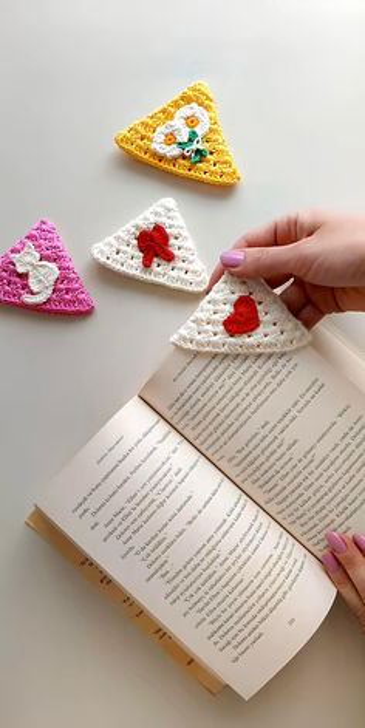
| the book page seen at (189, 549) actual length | 19.0 centimetres |
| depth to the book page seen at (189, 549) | 83.9 centimetres |
